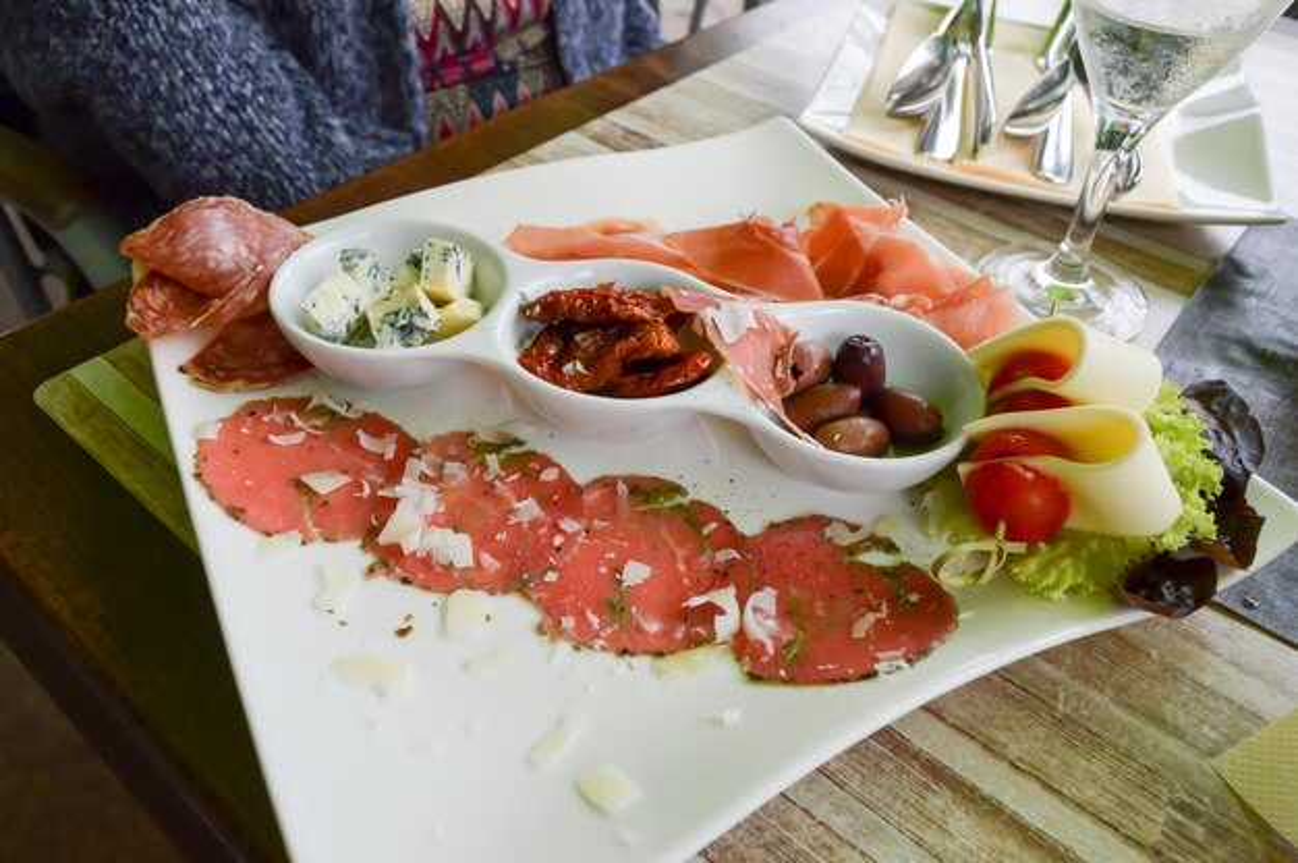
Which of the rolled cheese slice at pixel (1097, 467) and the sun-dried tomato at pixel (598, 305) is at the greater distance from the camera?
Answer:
The sun-dried tomato.
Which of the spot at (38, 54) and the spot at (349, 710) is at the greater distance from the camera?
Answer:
The spot at (38, 54).
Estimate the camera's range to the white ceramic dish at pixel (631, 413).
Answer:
About 42.1 cm.
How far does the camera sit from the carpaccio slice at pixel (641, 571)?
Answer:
About 40.0 cm.
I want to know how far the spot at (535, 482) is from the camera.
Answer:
About 42.9 cm.
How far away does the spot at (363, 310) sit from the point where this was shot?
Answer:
About 45.3 cm.
